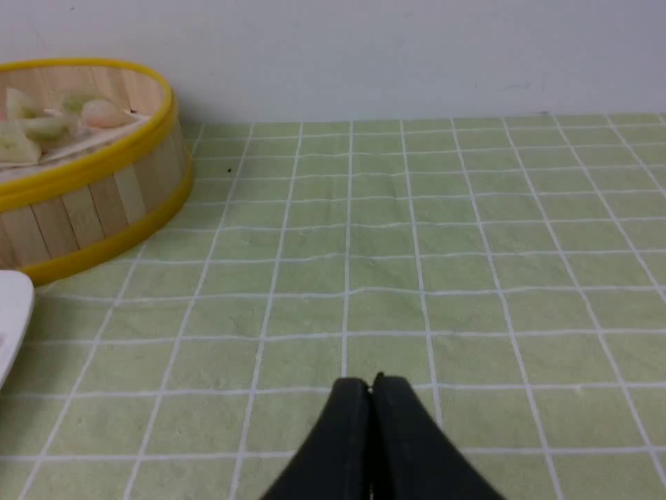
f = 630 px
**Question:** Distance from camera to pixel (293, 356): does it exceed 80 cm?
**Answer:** no

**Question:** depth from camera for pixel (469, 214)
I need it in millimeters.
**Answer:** about 447 mm

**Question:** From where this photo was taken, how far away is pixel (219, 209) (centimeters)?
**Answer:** about 47.3 cm

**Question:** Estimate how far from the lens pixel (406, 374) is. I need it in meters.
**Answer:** about 0.323 m

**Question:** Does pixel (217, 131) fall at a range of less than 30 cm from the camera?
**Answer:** no

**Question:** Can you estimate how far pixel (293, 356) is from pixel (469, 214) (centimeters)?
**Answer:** about 18.3 cm

